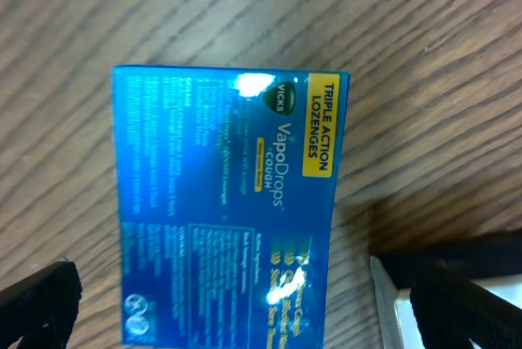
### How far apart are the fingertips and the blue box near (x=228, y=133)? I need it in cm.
4.9 cm

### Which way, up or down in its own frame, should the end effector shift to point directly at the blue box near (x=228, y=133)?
up

